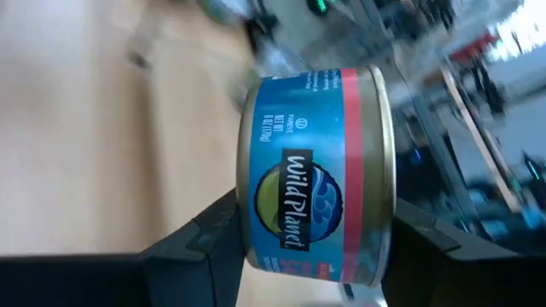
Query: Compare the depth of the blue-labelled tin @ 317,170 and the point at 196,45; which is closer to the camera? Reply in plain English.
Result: The blue-labelled tin @ 317,170 is nearer.
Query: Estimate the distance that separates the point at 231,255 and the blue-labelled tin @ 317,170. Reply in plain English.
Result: It's about 1.4 in.
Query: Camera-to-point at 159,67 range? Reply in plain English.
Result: Estimated at 11.0 in.
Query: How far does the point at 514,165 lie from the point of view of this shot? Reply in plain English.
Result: It's 100.7 in away.
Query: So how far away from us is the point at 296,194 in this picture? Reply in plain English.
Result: Around 3.0 in.
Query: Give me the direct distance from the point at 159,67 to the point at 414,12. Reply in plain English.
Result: I get 135.5 in.
